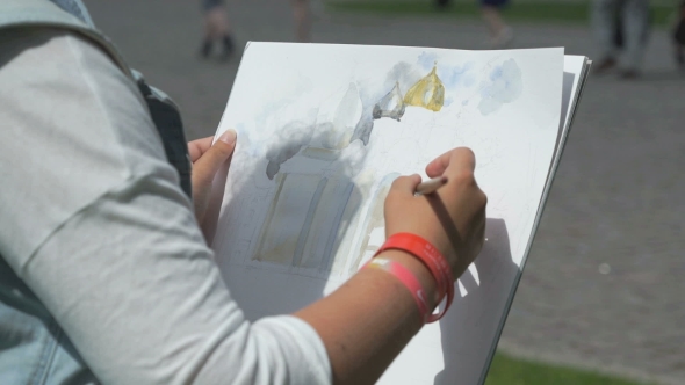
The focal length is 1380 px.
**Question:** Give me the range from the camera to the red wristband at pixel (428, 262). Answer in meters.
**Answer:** The red wristband at pixel (428, 262) sits about 1.022 meters away.

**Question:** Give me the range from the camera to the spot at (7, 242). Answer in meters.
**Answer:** The spot at (7, 242) sits about 0.923 meters away.

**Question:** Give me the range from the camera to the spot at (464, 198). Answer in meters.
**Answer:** The spot at (464, 198) sits about 1.061 meters away.

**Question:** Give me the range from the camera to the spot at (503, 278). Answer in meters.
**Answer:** The spot at (503, 278) sits about 1.170 meters away.

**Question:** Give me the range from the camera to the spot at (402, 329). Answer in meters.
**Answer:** The spot at (402, 329) sits about 1.004 meters away.

